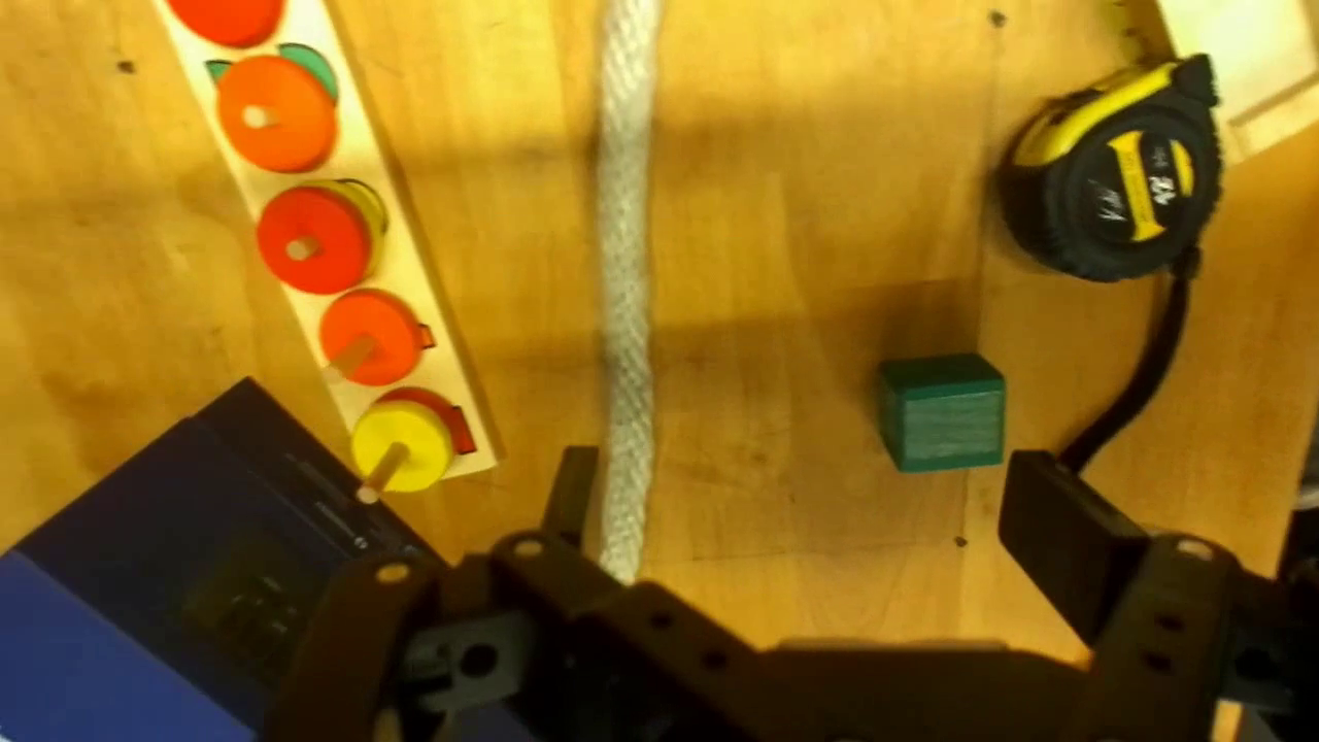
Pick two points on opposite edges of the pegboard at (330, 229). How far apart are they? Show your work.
True size ≈ 5.0 cm
Edges: (262, 259), (402, 199)
Size in the image = √((402 − 262)² + (259 − 199)²) = 152 px
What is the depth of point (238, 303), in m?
0.295
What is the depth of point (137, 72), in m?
0.265
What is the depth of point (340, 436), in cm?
31.5
